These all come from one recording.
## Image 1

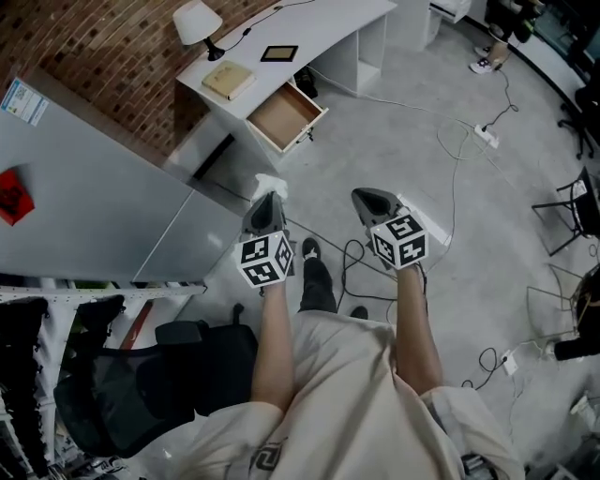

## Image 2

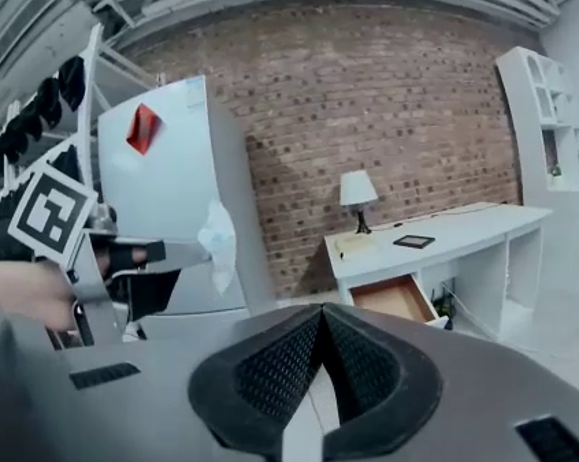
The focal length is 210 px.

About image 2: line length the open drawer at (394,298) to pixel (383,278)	169 mm
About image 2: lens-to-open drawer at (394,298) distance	831 mm
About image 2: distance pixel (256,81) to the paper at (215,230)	1309 mm
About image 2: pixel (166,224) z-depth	705 mm
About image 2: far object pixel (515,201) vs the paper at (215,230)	Pixel (515,201)
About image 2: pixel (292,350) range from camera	88 mm
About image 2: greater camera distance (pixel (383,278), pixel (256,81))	Pixel (256,81)
